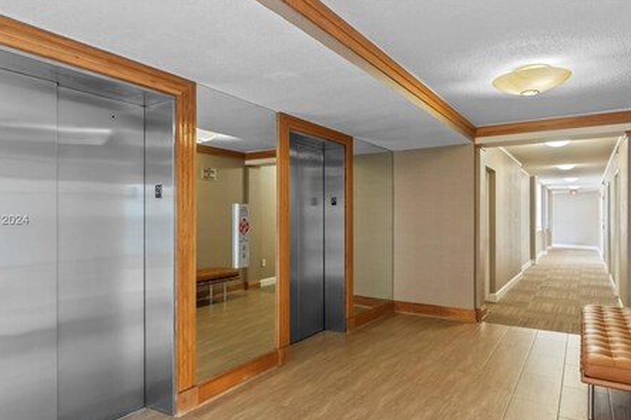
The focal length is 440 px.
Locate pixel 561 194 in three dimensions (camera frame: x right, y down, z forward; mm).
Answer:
(11289, -700, 20429)

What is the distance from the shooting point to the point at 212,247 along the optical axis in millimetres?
3899

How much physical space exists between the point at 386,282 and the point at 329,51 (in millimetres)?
4714

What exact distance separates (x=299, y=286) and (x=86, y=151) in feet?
9.47

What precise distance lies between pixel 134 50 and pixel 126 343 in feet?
7.04

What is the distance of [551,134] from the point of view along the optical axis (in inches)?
229

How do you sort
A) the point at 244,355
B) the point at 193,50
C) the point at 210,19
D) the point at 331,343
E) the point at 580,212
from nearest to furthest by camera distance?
1. the point at 210,19
2. the point at 193,50
3. the point at 244,355
4. the point at 331,343
5. the point at 580,212

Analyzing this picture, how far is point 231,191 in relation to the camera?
4.24 m

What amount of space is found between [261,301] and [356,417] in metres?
1.75

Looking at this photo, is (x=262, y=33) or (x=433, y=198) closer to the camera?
(x=262, y=33)

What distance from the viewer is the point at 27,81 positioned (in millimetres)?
2739

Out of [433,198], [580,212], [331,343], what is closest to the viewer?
[331,343]

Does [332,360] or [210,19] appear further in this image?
[332,360]

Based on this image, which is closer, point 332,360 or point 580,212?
point 332,360

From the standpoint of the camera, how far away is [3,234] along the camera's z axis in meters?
2.59

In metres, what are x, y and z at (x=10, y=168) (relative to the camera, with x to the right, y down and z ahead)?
(-1.88, -0.25, 2.64)

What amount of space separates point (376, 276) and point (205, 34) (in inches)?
194

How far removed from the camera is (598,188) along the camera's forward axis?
58.0 feet

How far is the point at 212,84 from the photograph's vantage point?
3593mm

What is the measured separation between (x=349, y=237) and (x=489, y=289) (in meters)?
3.43

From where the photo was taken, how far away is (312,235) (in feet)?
18.1

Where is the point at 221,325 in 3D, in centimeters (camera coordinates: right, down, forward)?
(-89, 109, 406)

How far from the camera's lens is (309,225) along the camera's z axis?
5.48 meters
